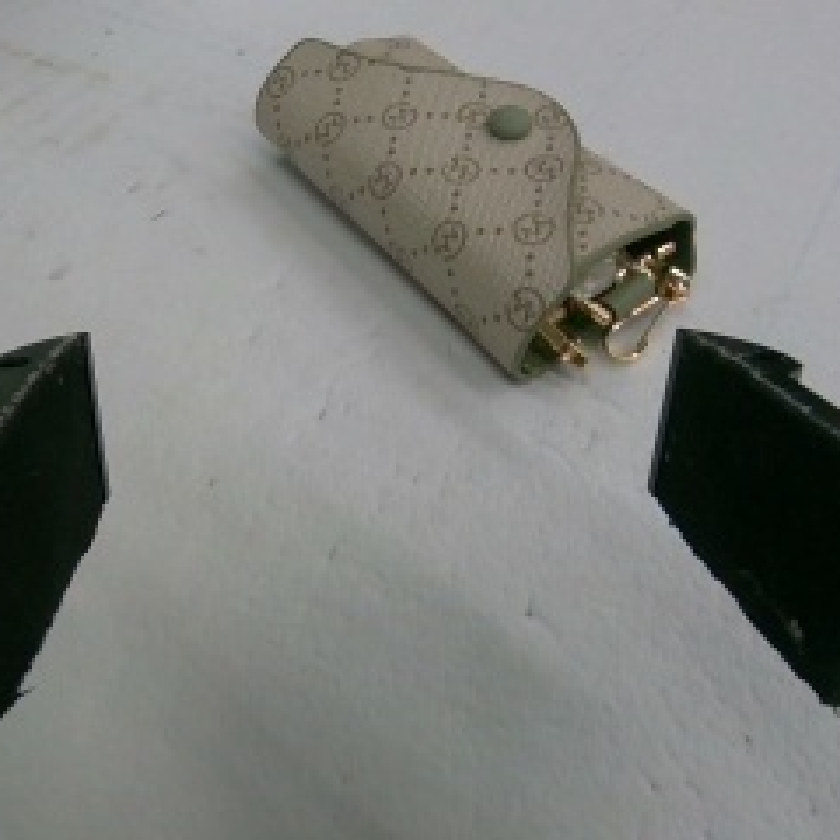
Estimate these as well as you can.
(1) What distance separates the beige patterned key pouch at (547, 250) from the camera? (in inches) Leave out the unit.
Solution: 6.1
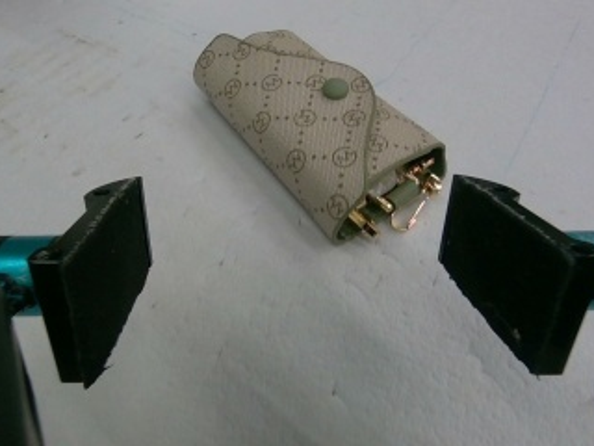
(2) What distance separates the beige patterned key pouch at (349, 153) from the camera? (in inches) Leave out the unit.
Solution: 5.5
